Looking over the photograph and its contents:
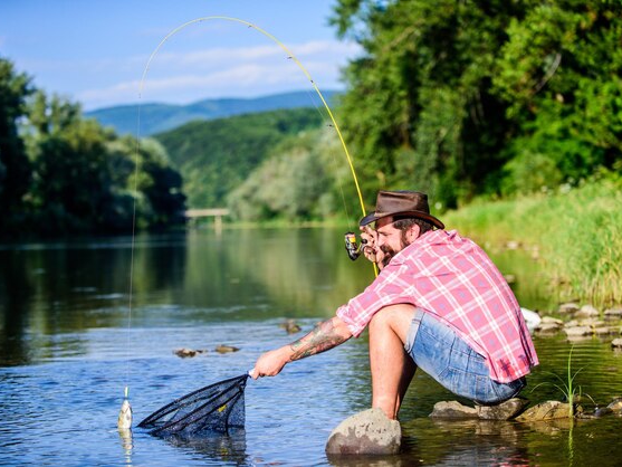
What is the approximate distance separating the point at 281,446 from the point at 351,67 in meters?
44.3

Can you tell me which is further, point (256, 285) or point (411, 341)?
point (256, 285)

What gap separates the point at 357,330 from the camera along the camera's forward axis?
5.86 m

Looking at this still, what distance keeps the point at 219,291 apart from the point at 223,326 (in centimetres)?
668

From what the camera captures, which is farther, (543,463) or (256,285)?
(256,285)

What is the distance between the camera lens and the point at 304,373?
9109 millimetres

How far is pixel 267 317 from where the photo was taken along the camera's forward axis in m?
14.3

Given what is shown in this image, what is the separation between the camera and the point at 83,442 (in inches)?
258

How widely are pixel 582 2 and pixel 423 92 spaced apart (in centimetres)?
1197

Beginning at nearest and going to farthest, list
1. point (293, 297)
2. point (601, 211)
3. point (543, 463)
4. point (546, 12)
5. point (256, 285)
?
point (543, 463) < point (601, 211) < point (293, 297) < point (256, 285) < point (546, 12)

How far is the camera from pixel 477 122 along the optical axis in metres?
46.1

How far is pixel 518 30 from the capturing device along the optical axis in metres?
30.9

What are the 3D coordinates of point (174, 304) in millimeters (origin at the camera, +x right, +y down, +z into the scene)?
(-2196, 1143, 17124)

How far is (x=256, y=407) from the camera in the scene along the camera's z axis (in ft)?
25.1

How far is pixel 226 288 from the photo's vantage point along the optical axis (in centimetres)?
2050

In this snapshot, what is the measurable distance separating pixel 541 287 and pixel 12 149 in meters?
53.9

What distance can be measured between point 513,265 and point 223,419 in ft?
52.4

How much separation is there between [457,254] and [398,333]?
0.56 meters

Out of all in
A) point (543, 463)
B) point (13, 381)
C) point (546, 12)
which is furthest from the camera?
point (546, 12)

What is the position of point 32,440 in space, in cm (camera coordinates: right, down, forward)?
(-174, 129, 663)

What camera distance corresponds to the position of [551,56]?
1387 inches

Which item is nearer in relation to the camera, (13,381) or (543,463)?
(543,463)

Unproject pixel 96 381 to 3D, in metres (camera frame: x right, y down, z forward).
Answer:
(-1.83, 1.26, 9.06)
